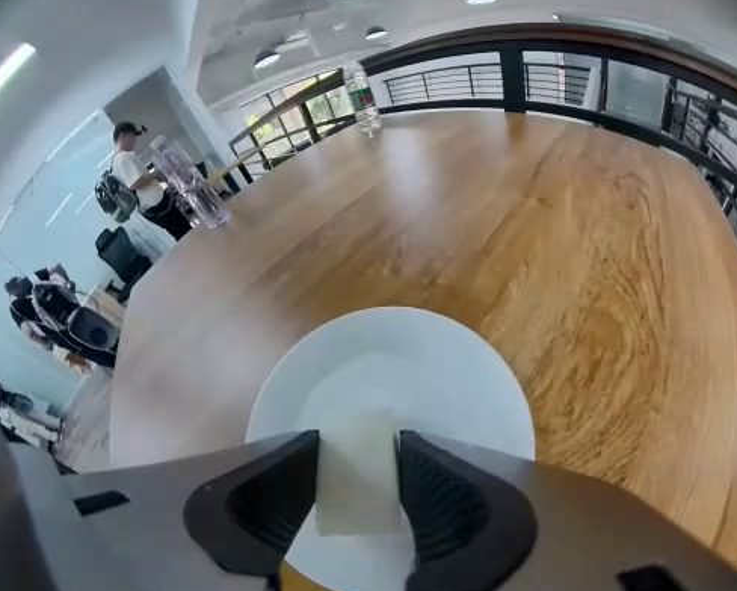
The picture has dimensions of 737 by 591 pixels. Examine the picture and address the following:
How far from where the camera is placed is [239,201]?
540mm

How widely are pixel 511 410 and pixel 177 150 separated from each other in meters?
0.653

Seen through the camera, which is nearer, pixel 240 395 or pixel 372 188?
pixel 240 395

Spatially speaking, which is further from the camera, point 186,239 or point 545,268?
point 186,239

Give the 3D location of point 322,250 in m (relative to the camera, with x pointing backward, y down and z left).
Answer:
(-0.236, -0.048, 0.048)

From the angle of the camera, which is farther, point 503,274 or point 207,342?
point 207,342

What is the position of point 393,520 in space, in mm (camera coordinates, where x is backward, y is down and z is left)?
(-70, 94, -12)

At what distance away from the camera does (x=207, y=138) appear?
2327 mm

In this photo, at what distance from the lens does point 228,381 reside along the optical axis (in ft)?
0.520

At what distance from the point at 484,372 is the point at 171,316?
0.390 metres

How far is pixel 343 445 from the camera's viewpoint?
3.55 inches

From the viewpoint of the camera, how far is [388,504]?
7.4cm

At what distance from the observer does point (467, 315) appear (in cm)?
13.6

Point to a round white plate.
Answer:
[443,375]

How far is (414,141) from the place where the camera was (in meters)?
0.404

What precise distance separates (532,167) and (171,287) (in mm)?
593

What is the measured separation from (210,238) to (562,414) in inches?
23.19

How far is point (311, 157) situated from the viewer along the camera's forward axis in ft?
1.897
